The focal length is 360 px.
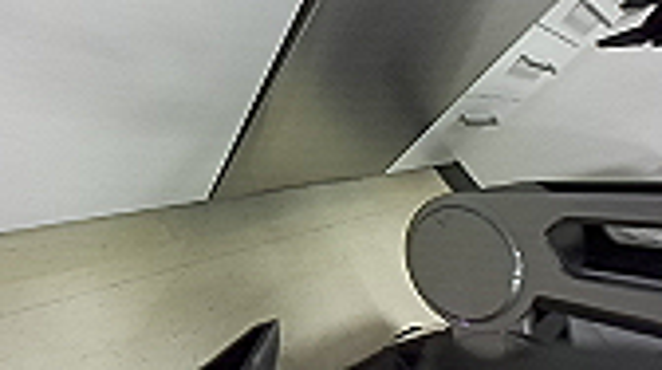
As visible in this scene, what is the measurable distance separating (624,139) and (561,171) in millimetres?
202

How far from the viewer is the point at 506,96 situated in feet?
3.834

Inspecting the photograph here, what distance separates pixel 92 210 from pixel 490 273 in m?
0.660

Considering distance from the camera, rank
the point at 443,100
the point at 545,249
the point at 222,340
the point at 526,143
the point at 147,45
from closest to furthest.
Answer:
the point at 545,249 → the point at 147,45 → the point at 222,340 → the point at 443,100 → the point at 526,143

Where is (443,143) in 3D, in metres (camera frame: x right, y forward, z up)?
(0.398, 1.261, 0.142)

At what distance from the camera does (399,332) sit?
38.05 inches

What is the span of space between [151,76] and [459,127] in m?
0.996

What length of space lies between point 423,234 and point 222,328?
55.6cm

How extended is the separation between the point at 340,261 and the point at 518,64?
741 millimetres

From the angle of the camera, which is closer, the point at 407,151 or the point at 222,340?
the point at 222,340

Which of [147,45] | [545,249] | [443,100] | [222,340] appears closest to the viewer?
[545,249]

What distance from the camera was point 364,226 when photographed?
115.3 centimetres

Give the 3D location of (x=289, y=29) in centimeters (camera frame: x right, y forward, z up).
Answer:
(-5.7, 51.0, 22.0)

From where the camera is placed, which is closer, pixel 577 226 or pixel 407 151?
pixel 577 226

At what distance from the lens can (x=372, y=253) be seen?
109.0 centimetres

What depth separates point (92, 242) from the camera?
2.345 feet

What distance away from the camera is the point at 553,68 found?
113.0 cm

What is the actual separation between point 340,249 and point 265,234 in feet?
0.759

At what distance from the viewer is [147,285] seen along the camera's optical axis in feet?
2.359

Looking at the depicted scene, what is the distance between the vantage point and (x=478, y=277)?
0.326 metres

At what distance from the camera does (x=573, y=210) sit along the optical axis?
0.876ft

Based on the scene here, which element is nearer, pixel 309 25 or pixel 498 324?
pixel 498 324

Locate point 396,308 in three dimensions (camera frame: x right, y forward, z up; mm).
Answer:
(185, 1005, -351)
